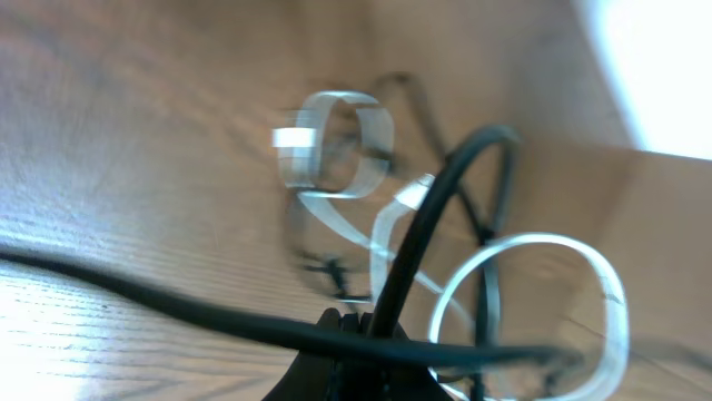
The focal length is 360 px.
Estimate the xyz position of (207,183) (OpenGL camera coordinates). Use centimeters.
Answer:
(-10.2, 1.2, -24.4)

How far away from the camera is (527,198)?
53.9cm

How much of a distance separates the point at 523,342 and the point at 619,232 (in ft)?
1.101

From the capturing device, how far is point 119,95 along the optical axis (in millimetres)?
199

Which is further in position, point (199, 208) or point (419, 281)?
point (419, 281)

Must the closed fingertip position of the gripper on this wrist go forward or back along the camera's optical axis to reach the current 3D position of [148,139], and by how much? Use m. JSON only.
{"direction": "forward", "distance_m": 0.119}

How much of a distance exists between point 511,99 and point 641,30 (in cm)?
21.9

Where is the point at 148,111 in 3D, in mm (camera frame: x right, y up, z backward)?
(-123, 52, -210)

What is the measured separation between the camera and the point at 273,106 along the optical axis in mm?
256

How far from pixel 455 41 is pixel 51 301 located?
374mm

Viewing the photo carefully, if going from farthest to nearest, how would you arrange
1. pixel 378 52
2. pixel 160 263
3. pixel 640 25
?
1. pixel 640 25
2. pixel 378 52
3. pixel 160 263

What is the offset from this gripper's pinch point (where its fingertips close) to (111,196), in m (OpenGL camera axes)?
(-0.145, 0.036, -0.116)

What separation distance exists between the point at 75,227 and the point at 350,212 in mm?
200

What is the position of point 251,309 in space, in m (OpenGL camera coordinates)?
(-0.088, -0.089, -0.296)

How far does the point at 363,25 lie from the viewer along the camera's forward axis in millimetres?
281

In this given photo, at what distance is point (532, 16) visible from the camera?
41.3cm

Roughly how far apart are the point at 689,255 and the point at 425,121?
0.697 meters

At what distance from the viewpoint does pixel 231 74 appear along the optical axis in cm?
23.3

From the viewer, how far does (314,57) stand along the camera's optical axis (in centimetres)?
26.4

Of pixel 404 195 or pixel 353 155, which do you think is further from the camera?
pixel 404 195

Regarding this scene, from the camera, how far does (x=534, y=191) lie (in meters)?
0.545

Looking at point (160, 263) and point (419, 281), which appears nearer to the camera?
point (160, 263)

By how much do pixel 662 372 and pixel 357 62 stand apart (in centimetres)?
81.8

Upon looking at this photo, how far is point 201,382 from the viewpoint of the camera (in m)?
0.287

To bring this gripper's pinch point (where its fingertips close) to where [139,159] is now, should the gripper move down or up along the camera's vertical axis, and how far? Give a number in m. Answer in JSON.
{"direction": "up", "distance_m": 0.058}

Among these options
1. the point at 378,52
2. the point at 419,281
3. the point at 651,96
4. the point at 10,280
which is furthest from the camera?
the point at 651,96

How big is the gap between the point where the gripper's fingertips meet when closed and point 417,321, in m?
0.383
